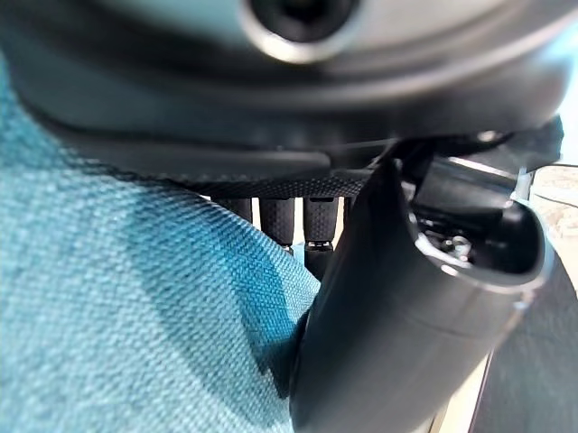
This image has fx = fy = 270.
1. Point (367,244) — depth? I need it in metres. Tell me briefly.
It's 0.064 m away.
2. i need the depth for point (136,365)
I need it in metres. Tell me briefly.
That's 0.064 m.
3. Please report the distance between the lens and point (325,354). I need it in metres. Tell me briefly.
0.077 m.
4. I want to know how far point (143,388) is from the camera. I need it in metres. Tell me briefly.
Its depth is about 0.064 m.
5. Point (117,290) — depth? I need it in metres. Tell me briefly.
The depth is 0.063 m.
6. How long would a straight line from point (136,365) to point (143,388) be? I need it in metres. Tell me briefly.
They're about 0.006 m apart.
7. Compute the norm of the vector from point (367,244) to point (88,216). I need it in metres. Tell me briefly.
I'd say 0.064 m.
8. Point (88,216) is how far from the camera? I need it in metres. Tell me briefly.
0.062 m, roughly.
